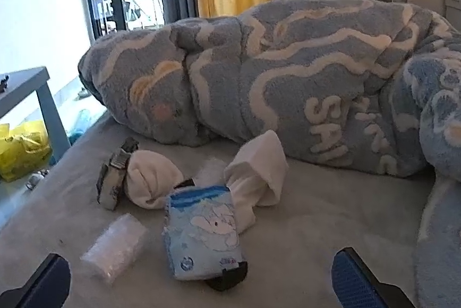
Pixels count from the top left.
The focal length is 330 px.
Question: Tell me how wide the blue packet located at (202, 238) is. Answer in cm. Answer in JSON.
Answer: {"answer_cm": 5.8}

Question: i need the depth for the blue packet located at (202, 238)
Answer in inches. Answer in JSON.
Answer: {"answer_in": 9.7}

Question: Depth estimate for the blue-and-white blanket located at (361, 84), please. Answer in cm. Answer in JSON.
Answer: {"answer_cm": 38.4}

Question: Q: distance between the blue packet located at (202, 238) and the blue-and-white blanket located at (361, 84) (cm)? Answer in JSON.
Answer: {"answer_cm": 29.7}

